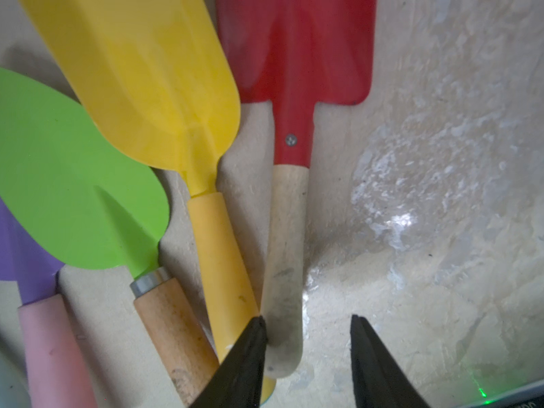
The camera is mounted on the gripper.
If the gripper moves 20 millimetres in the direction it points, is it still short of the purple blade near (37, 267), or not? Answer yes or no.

yes

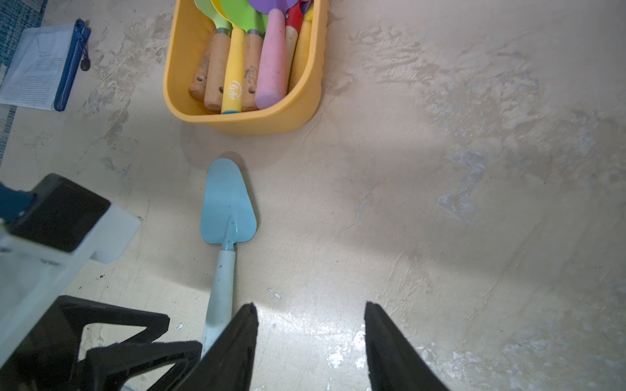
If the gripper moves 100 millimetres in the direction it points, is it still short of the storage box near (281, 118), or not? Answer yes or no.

yes

